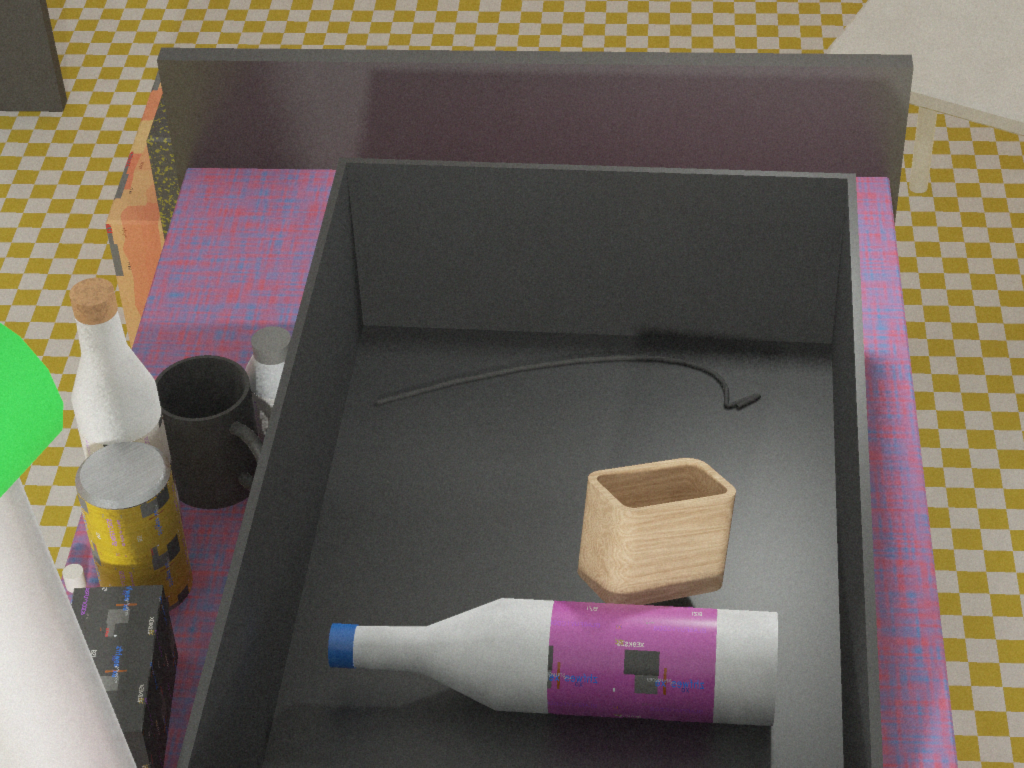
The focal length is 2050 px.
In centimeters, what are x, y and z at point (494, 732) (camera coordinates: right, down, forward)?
(-1.2, 23.7, 138.9)

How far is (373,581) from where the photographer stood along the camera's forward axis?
149.5 cm

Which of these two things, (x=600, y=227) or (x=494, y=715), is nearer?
(x=494, y=715)

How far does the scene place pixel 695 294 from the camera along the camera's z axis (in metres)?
1.65

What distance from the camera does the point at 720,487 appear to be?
1.42m

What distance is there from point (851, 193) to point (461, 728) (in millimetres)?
501

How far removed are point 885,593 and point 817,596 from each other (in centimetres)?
5.0

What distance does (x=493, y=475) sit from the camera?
1.57 m

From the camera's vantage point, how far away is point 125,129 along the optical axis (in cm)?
338.6

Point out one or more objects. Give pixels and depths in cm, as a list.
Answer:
- mug (212, 442): 151.3 cm
- can (134, 519): 140.6 cm

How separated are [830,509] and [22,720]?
72.2 centimetres

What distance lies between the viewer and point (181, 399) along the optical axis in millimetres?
1566

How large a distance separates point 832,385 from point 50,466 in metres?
1.47

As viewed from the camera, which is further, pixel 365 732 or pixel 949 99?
pixel 949 99

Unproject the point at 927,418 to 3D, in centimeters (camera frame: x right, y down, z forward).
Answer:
(57.1, 4.7, 281.4)

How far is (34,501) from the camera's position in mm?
2750

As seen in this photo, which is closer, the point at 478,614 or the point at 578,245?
the point at 478,614

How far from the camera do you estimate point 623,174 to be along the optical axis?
1578 millimetres
